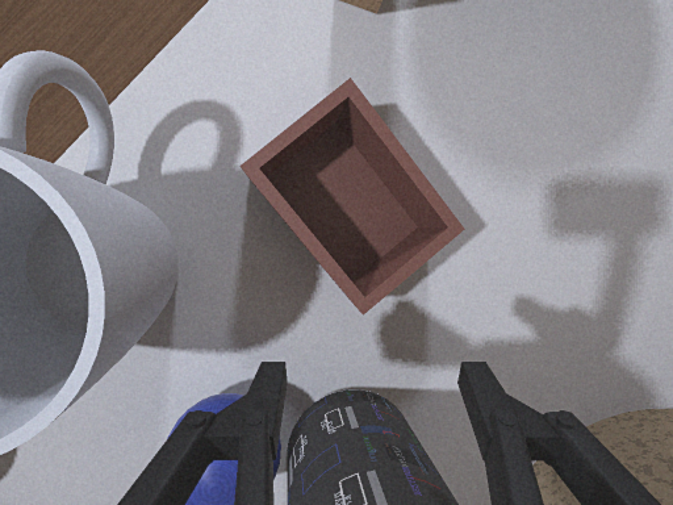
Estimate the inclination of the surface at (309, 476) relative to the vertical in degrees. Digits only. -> 0
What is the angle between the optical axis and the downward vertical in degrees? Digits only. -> 8
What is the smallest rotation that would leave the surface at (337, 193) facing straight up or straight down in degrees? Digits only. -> 0
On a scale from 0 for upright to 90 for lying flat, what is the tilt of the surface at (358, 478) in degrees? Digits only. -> 0
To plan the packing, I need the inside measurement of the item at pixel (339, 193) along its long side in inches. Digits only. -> 3
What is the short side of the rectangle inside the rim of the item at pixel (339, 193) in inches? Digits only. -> 2
